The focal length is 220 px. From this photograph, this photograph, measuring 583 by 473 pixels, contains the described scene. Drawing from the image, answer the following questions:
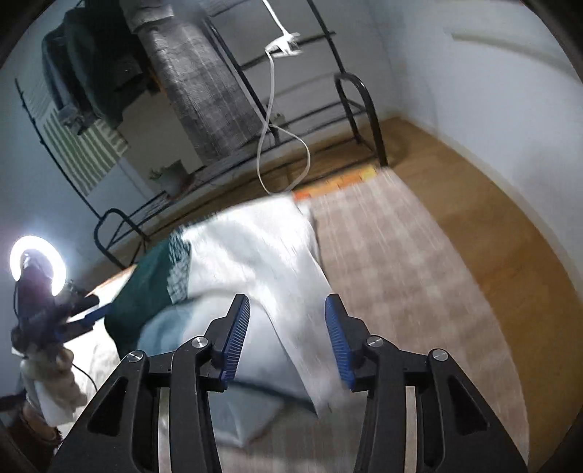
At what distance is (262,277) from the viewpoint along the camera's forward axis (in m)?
0.166

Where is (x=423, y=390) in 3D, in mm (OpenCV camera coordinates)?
(46, 50, 53)

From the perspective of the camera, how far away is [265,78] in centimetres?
88.3

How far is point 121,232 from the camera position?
3.603ft

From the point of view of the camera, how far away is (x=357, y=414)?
11.5cm

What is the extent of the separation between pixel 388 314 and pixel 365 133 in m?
1.016

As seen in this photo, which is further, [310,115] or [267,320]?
[310,115]

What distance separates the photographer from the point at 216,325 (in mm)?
86

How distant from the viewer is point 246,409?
5.05 inches

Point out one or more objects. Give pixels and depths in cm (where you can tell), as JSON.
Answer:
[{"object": "white-and-green garment", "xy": [255, 247], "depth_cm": 18.6}, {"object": "beige checked rug", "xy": [419, 262], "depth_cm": 17.0}, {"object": "wooden floor", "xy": [485, 204]}]

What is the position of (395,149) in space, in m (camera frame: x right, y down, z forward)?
(0.472, -0.402, 0.828)

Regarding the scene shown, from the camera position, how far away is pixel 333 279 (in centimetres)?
20.1

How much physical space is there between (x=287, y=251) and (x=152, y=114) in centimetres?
125.4

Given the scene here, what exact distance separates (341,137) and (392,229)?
0.994 meters

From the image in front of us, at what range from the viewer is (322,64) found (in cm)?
83.7

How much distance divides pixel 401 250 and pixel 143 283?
0.865 ft

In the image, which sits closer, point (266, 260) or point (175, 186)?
point (266, 260)

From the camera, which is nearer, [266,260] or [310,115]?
[266,260]
